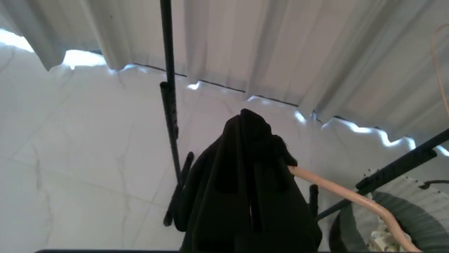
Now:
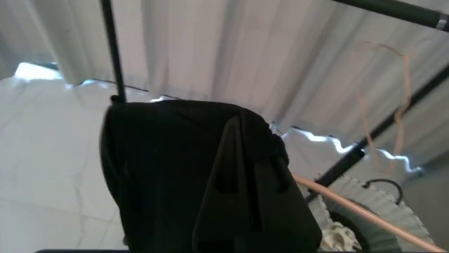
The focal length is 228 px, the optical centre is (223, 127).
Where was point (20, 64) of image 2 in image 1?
[67, 51]
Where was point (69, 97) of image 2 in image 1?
[112, 82]
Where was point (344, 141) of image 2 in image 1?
[392, 134]
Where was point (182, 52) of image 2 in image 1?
[221, 36]
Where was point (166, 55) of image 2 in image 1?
[205, 40]
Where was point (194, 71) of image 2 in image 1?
[233, 56]
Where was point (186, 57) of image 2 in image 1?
[225, 41]
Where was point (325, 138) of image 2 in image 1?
[370, 130]
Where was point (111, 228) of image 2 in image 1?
[152, 208]
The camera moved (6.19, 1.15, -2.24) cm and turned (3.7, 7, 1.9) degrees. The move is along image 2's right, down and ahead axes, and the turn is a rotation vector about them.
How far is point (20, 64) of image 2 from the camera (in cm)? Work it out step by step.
Match in image 1: (67, 51)
Lens distortion: small
Without the rotation = (67, 51) rotated by (-3.7, -7, -1.9) degrees = (23, 66)
Disparity in x = 23 − 20 = 3 px, too small to triangulate
Depth ≈ 152.5 cm
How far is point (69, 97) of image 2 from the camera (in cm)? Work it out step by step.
Match in image 1: (112, 82)
Lens distortion: small
Without the rotation = (112, 82) rotated by (-3.7, -7, -1.9) degrees = (75, 99)
Disparity in x = 75 − 69 = 6 px, too small to triangulate
Depth ≈ 147.7 cm
